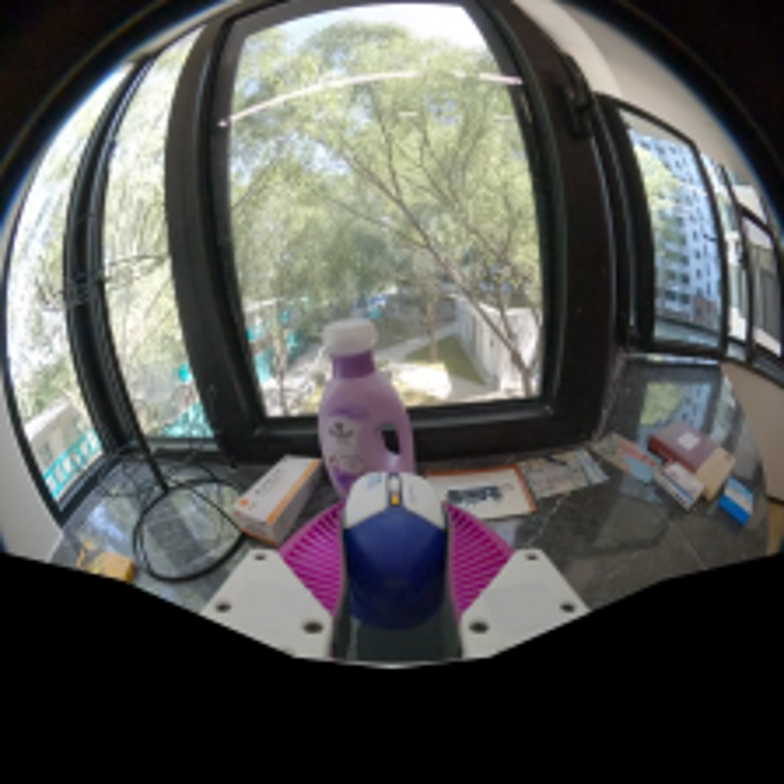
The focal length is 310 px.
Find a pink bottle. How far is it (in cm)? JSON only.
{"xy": [358, 404], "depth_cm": 36.6}
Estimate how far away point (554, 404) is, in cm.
47.3
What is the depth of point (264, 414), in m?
0.56
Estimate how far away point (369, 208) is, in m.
0.42
